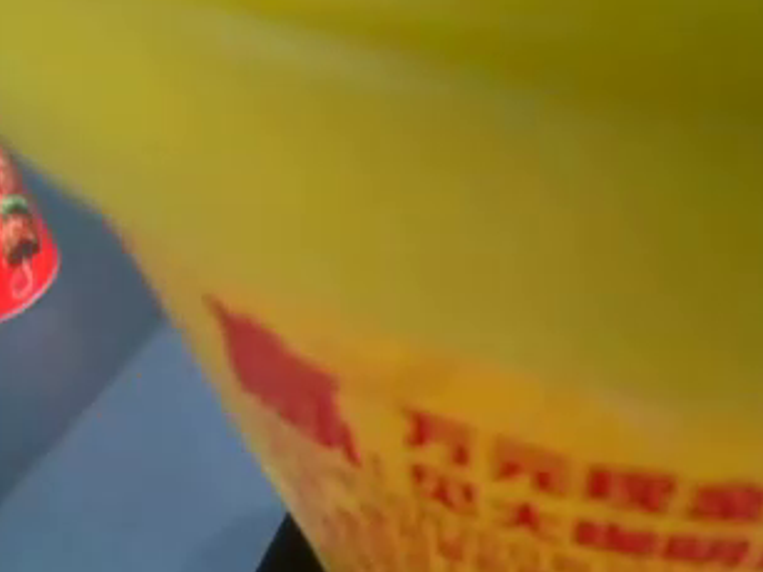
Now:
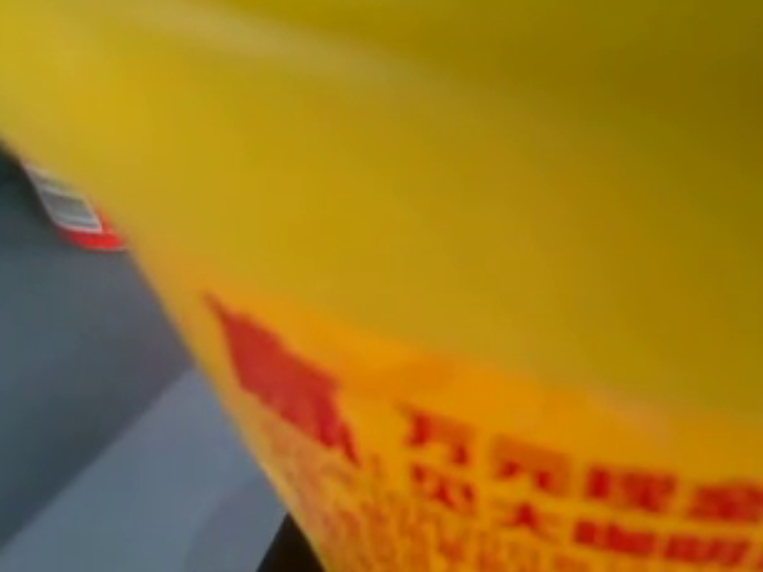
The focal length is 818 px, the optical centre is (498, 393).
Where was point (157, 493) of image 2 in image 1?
out of view
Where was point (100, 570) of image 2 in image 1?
out of view
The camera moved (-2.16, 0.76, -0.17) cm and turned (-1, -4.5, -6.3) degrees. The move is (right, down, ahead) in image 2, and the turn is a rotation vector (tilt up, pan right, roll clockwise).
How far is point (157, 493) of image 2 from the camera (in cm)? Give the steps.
In image 1: out of view, so can't triangulate
Depth by eye ≈ 29.1 cm
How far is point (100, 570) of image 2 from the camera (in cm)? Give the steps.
In image 1: out of view, so can't triangulate
Depth by eye ≈ 27.1 cm
